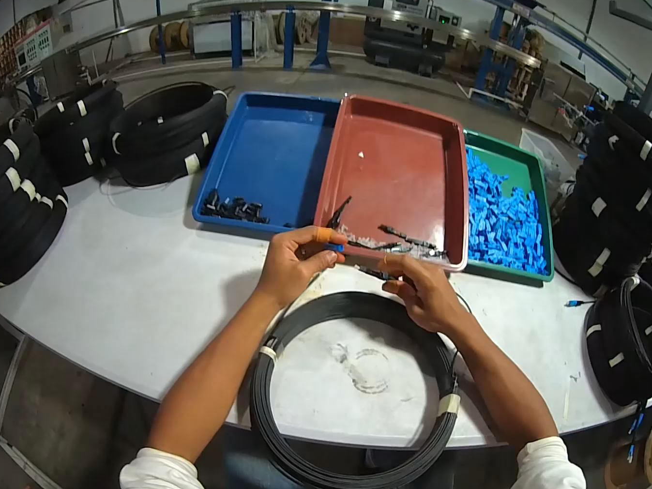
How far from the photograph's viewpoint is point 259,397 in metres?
0.30

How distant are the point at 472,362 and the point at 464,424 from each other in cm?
9.1

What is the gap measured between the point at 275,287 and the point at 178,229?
28.5 cm

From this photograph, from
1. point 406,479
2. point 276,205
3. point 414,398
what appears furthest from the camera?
point 276,205

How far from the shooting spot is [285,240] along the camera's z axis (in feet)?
1.16

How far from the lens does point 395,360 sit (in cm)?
38.7

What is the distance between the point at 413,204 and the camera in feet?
1.80

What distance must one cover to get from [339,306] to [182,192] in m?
0.42

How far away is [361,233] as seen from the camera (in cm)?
52.5

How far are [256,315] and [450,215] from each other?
39.4 cm

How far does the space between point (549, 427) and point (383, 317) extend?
0.30 meters

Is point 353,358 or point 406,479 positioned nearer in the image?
point 406,479

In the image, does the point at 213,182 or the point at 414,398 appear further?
the point at 213,182

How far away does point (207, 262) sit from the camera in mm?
468

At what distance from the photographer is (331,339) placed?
15.84 inches

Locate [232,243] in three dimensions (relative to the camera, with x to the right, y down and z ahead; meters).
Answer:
(-0.164, -0.003, 0.504)

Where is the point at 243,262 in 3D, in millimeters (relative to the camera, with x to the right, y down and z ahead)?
(-135, 28, 479)

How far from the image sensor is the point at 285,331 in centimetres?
36.5

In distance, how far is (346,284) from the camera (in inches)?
18.50

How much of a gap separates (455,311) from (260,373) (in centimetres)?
25.0

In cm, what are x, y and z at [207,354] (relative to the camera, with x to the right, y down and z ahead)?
(-13.7, 12.4, 30.6)

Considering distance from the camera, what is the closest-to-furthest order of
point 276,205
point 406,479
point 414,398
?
1. point 406,479
2. point 414,398
3. point 276,205

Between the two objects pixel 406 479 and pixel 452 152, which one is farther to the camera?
pixel 452 152
